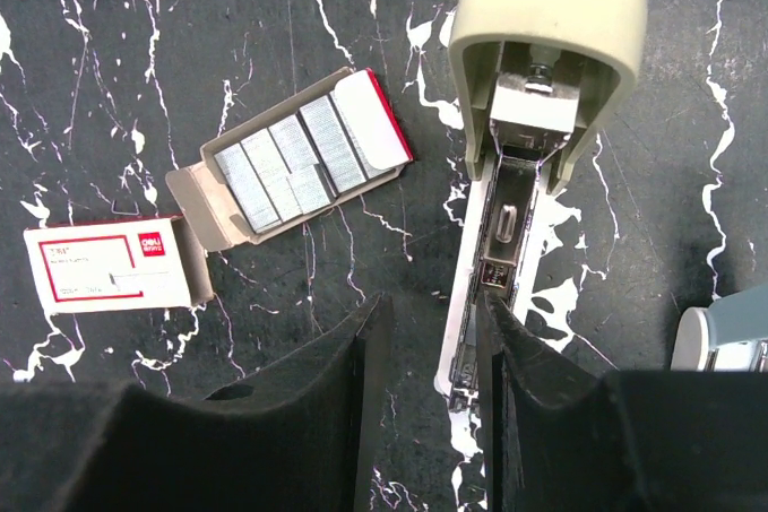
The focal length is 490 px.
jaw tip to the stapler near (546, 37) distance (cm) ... 9.8
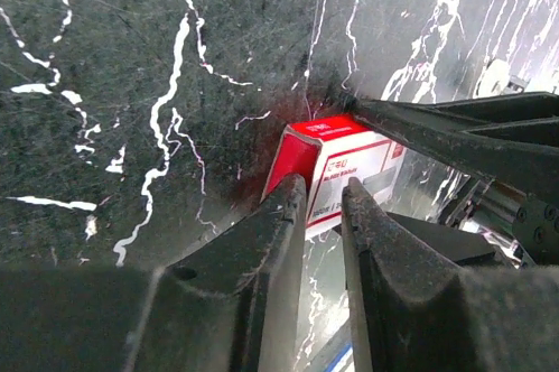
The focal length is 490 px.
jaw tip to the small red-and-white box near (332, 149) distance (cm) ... 1.1
